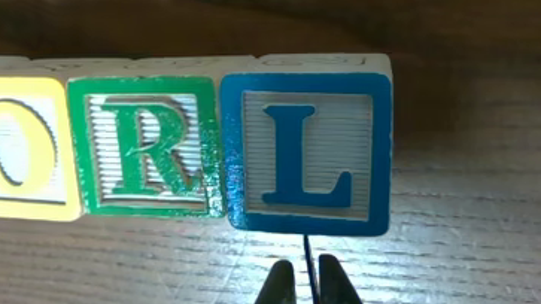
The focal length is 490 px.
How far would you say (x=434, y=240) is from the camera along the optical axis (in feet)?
0.380

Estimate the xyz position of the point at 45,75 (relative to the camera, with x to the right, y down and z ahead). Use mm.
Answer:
(-43, -15, 93)

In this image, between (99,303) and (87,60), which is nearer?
(87,60)

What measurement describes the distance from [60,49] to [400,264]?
0.101 metres

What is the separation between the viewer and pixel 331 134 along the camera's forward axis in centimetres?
8.2

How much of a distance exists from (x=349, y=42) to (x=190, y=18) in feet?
0.124

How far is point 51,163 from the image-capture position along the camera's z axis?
0.096 m

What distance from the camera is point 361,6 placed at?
10.4cm

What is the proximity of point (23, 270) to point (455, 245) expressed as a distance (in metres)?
0.122

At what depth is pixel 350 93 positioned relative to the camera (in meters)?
0.079

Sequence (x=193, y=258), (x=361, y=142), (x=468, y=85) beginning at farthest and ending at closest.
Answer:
(x=193, y=258)
(x=468, y=85)
(x=361, y=142)

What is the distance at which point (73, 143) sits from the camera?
94mm

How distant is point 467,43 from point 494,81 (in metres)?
0.010

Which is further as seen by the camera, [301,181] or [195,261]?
[195,261]

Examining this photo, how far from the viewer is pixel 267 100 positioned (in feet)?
0.269

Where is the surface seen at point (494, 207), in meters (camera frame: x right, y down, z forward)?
(0.052, 0.013, 0.110)

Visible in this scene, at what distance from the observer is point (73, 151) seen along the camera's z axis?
0.310 ft

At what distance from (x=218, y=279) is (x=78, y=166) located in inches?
2.13

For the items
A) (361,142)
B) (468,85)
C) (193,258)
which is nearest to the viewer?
(361,142)

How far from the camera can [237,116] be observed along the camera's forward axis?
84 millimetres

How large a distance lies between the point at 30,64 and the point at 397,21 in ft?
0.281

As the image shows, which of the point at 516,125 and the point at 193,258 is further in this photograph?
the point at 193,258

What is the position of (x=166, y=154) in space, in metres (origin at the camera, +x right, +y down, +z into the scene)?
(-0.019, 0.000, 0.090)
